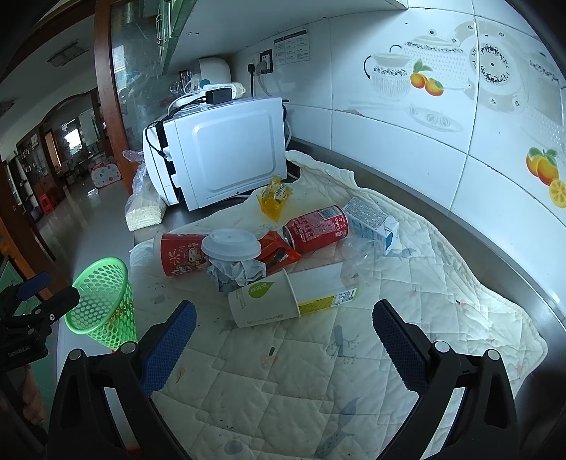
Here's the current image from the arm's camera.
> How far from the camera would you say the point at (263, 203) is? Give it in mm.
473 millimeters
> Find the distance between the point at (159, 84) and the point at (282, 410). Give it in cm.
146.1 centimeters
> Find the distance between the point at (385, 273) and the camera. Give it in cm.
35.3 centimeters
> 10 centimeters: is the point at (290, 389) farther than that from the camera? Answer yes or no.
yes
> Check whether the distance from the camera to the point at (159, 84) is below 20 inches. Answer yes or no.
no
